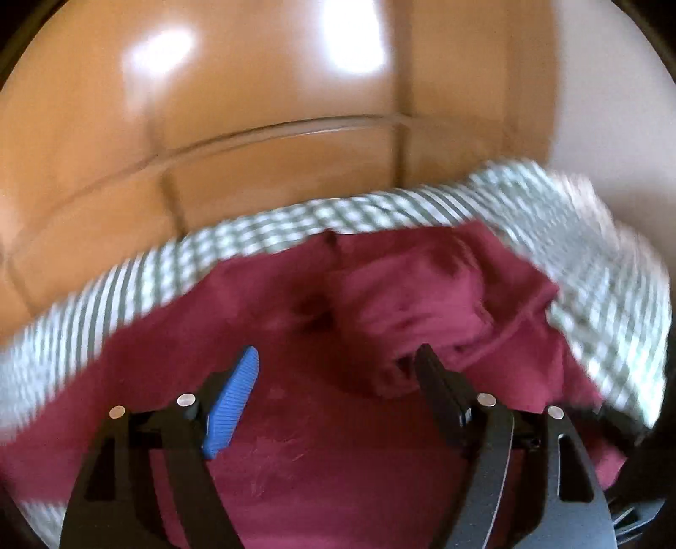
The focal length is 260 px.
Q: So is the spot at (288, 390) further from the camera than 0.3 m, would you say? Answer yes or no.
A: no
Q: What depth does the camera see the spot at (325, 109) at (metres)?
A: 0.317 m
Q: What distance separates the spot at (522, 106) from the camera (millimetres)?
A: 453 mm
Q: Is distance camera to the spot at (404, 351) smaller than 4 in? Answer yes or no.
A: no
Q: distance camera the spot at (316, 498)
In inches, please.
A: 4.3 in
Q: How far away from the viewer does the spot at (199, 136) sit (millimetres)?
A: 266 mm
